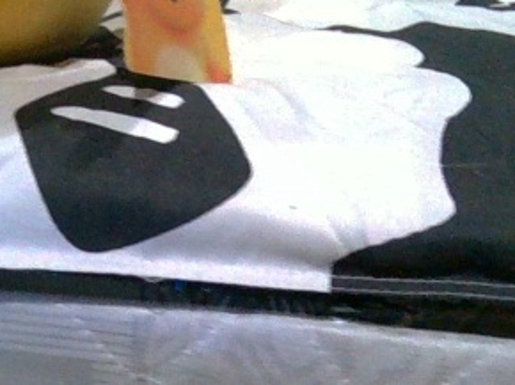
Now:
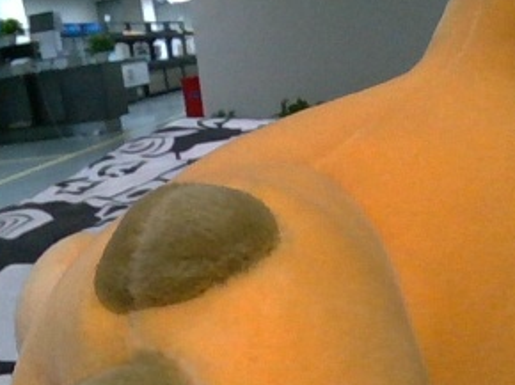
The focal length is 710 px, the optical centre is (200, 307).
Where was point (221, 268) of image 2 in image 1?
moved
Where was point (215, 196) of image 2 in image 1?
moved
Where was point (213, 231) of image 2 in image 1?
moved
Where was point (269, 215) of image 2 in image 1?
moved
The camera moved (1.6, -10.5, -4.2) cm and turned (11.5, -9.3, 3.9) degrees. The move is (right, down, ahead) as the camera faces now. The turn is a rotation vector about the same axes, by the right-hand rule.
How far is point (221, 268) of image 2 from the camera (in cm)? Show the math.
Same point in image 1: it moved, so can't triangulate
Depth by eye ≈ 7.0 cm
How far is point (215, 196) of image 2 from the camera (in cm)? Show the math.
Same point in image 1: it moved, so can't triangulate
Depth by eye ≈ 7.4 cm
